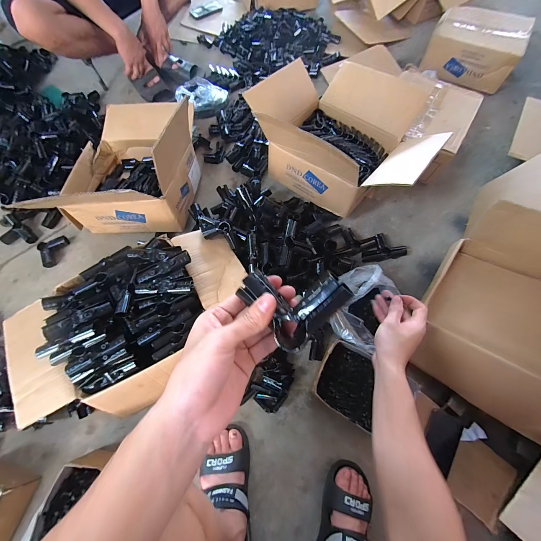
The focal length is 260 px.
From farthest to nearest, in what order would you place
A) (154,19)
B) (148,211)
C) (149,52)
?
(149,52)
(154,19)
(148,211)

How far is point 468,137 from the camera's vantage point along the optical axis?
1.047 metres

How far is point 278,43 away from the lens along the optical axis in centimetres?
117.1

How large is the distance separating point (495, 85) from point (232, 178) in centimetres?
115.5

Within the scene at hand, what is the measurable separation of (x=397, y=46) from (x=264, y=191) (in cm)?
113.7

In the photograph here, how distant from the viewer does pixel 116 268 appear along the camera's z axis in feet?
2.066

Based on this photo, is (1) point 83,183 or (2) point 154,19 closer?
(1) point 83,183

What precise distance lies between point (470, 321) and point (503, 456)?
31.6 centimetres

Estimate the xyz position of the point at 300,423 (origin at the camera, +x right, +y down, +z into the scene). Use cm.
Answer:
(7.6, 38.2, 65.1)

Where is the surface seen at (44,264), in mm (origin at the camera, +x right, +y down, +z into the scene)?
(-702, -20, 809)

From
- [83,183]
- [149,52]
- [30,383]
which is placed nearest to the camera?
[30,383]

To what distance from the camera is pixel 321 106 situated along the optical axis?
0.908 m

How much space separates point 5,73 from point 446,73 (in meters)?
1.866

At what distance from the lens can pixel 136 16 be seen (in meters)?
1.051

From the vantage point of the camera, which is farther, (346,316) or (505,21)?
(505,21)

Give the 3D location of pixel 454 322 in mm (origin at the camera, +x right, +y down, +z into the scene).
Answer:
(482, 136, 680)

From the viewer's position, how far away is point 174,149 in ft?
2.343

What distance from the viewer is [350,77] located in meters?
0.832

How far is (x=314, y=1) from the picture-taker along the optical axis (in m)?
1.346

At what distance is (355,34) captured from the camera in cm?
127.0

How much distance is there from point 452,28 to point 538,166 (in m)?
0.854

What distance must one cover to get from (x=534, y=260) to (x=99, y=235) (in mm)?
1265

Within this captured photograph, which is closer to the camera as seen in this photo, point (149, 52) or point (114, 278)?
point (114, 278)
